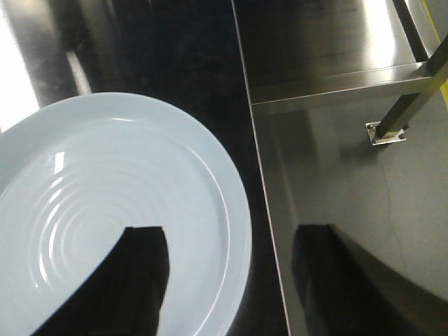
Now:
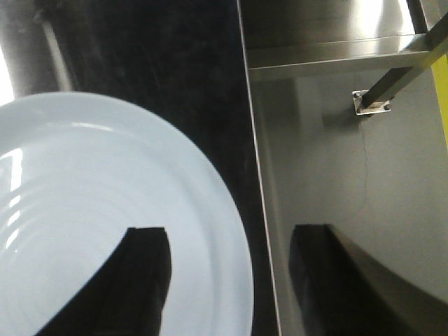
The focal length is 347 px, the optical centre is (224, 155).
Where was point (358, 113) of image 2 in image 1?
[373, 143]
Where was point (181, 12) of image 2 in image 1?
[191, 34]
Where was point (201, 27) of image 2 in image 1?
[207, 44]
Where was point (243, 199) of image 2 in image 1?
[245, 174]
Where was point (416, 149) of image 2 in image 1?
[438, 177]
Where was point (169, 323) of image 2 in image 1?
[184, 275]
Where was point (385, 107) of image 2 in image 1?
[400, 136]
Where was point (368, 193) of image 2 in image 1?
[393, 223]
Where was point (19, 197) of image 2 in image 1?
[61, 178]
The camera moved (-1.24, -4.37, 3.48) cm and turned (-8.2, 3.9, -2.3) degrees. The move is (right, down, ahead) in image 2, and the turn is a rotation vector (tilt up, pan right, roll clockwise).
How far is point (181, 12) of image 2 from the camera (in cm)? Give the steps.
Same point in image 1: (191, 34)
Lens distortion: small
With the camera's turn undone = (191, 34) rotated by (8.2, -3.9, 2.3) degrees = (170, -28)
Parallax in y = -28 - 12 = -40 px
Pixels from centre = -28 - 155 = -183 px
Depth = (focal length * move down - pixels from centre * move ahead) / parallax = (347 * (-4.37) - (-183) * 3.48) / (-40) = (-1516.39 - (-636.84)) / (-40) = -879.55 / (-40) = 22.0 cm
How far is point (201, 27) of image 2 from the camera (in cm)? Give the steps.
Same point in image 1: (207, 44)
Lens distortion: small
With the camera's turn undone = (207, 44) rotated by (8.2, -3.9, 2.3) degrees = (187, -16)
Parallax in y = -16 - 27 = -43 px
Pixels from centre = -16 - 155 = -171 px
Depth = (focal length * move down - pixels from centre * move ahead) / parallax = (347 * (-4.37) - (-171) * 3.48) / (-43) = (-1516.39 - (-595.08)) / (-43) = -921.31 / (-43) = 21.4 cm
